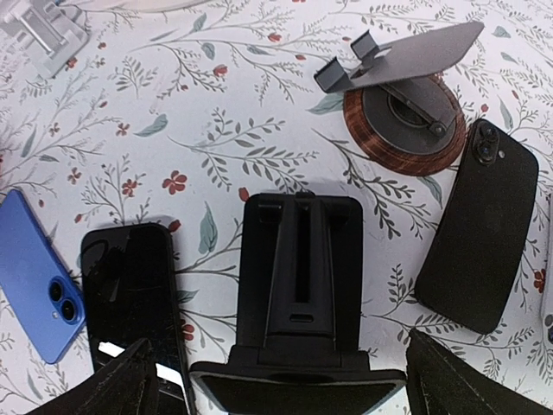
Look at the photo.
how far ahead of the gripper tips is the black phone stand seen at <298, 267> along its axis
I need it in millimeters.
About 37 mm.
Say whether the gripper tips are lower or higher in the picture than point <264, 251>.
Lower.
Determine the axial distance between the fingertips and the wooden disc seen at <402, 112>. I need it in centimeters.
About 12.2 cm.
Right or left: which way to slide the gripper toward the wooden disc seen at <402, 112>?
Right.
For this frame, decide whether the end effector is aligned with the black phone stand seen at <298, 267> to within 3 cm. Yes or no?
Yes.
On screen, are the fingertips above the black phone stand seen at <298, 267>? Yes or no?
No.
